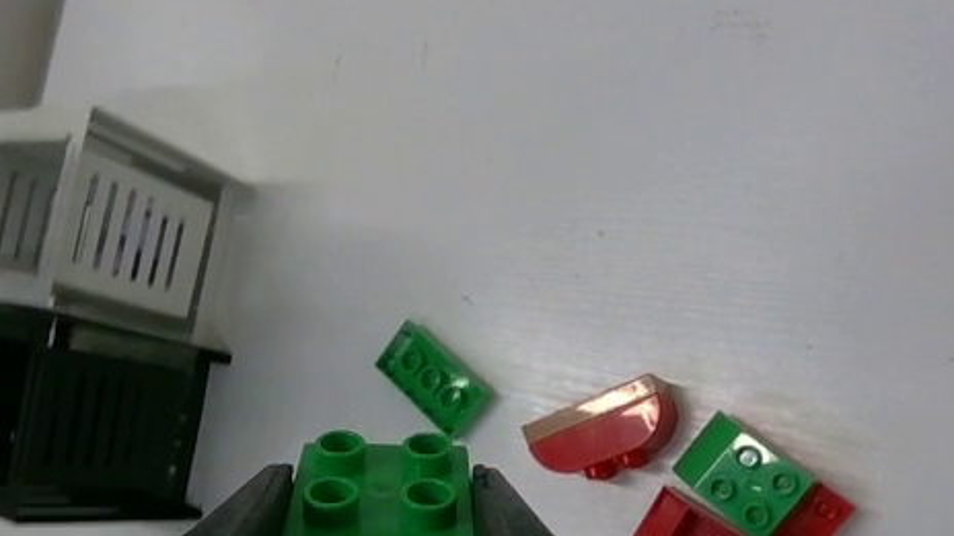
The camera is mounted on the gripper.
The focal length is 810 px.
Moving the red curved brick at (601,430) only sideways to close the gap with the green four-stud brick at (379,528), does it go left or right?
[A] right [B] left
B
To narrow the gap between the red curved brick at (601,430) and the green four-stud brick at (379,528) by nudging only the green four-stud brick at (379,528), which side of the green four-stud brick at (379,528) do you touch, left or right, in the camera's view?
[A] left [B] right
A
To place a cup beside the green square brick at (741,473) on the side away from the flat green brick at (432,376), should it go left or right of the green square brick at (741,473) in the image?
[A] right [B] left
A
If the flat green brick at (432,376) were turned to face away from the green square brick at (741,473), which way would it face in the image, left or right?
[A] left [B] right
A
